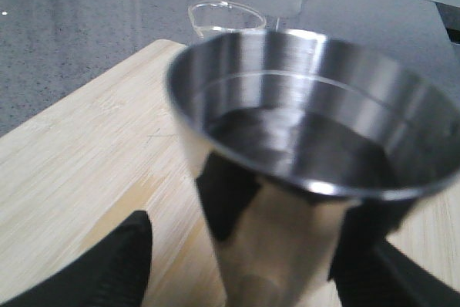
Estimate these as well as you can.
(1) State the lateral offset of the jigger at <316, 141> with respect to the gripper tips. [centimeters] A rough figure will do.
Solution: right: 2 centimeters
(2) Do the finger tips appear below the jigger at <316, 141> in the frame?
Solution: yes
